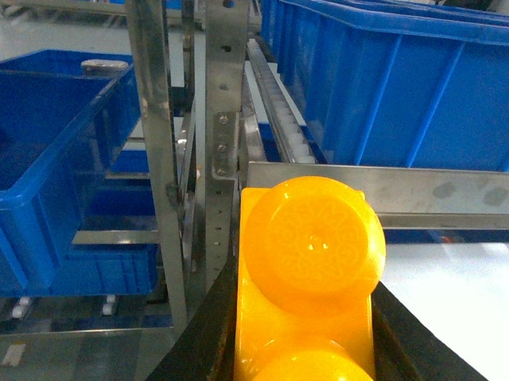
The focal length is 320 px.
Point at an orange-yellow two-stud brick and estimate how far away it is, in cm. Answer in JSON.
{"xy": [312, 247], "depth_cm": 6.4}
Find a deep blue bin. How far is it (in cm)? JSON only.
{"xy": [47, 159], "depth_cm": 40.9}
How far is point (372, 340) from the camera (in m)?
0.069
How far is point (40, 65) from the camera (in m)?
1.003
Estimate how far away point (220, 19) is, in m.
0.367
